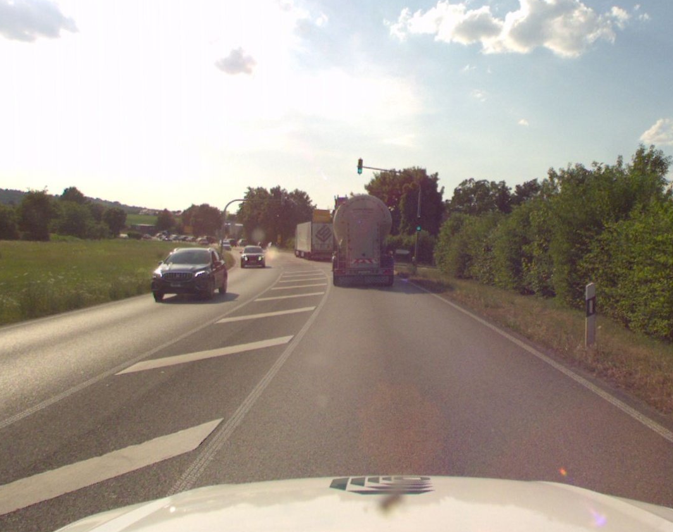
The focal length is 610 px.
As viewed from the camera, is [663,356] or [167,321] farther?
[167,321]

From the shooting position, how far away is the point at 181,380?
7322 mm

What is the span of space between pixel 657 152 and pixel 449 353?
18.2m

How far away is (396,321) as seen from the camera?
13.1 m

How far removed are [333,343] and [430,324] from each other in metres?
3.03

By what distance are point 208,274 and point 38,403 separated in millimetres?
13413

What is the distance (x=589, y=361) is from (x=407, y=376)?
242cm

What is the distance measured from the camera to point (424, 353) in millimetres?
8972

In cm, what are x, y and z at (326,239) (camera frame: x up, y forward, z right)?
(270, 6217, -83)

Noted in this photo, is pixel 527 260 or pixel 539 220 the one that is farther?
pixel 527 260

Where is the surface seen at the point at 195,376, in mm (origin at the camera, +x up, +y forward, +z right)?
(-1319, 7635, -1684)

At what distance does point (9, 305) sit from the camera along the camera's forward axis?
14.2 metres

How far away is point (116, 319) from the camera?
45.3 ft

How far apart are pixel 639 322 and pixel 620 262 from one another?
4.74ft

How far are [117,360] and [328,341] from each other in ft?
10.8

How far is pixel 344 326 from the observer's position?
486 inches

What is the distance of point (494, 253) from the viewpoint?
22.8 metres

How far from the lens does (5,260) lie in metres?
30.4

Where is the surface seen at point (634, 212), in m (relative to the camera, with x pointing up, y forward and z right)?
(1.24, 13.87, 6.98)

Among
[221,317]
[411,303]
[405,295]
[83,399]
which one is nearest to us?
[83,399]

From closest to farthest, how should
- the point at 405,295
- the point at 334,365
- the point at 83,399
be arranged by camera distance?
the point at 83,399, the point at 334,365, the point at 405,295

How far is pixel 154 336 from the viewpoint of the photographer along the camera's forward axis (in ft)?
36.0

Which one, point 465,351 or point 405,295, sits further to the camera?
point 405,295
